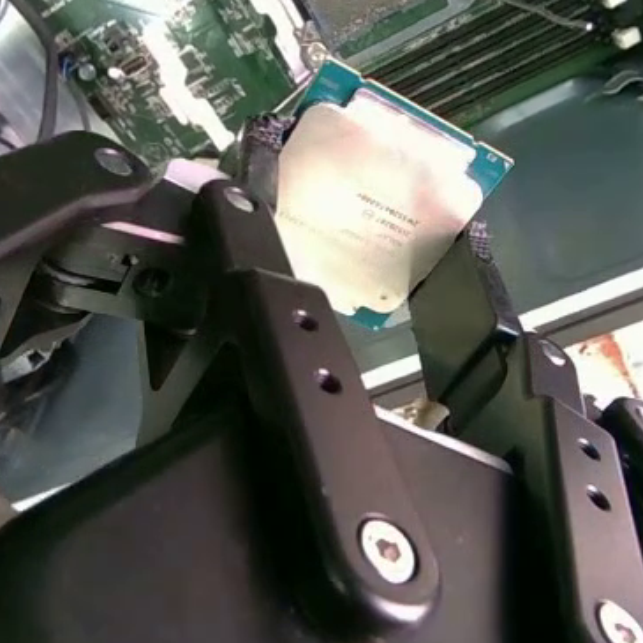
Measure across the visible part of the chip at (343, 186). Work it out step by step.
Real size ~ 4.2 cm
Endpoints: (282, 150), (446, 248)
Size in the image = sqrt((446 - 282)**2 + (248 - 150)**2) = 191 px
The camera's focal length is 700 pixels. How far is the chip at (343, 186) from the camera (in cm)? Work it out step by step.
Depth = focal length * real size / size in the image = 700 * 4.2 / 191 = 15.4 cm
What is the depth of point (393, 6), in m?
0.305
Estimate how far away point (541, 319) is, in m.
0.213
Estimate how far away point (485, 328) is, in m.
0.130
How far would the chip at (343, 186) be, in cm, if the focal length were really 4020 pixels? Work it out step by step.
Depth = focal length * real size / size in the image = 4020 * 4.2 / 191 = 88.4 cm
